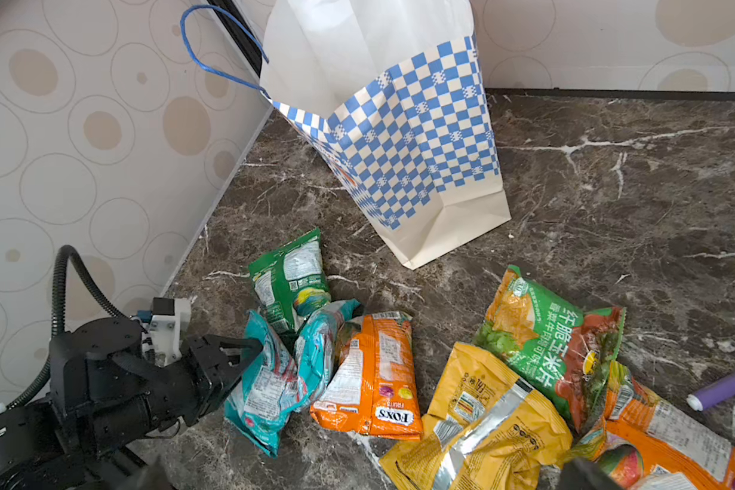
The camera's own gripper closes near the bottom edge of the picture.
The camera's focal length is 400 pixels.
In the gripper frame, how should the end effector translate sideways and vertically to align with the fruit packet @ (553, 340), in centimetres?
20 centimetres right; 18 centimetres down
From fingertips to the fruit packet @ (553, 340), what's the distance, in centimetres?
about 39 centimetres
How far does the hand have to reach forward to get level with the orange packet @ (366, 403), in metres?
about 0.28 metres
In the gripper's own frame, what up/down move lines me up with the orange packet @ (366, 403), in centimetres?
26 centimetres down
